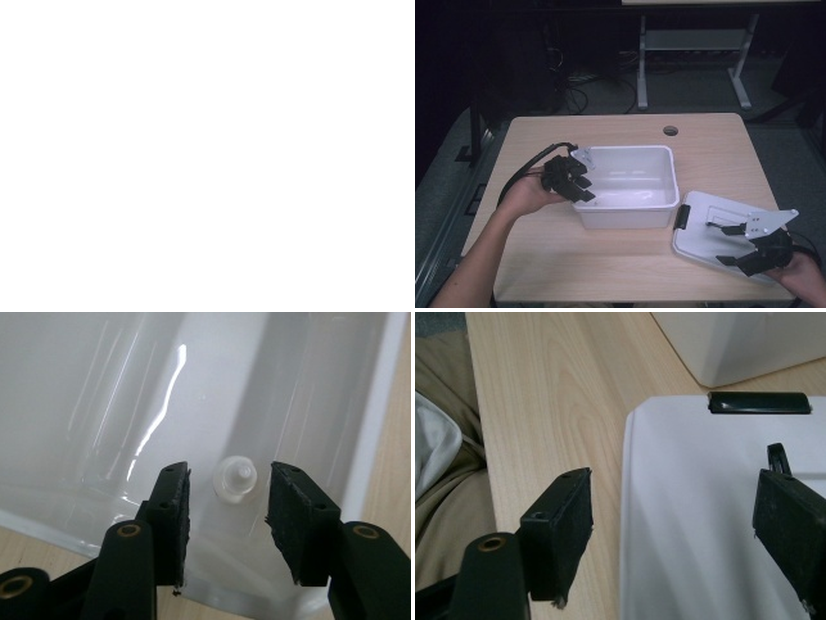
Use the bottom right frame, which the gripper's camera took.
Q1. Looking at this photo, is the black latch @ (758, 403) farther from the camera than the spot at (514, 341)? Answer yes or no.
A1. No

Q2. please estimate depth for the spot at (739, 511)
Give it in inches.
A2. 5.8

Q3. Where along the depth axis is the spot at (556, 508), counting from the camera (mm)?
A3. 75

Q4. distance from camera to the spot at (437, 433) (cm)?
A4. 31.2

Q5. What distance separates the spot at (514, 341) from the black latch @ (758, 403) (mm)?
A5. 211

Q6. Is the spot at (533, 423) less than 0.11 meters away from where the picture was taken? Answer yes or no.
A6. No

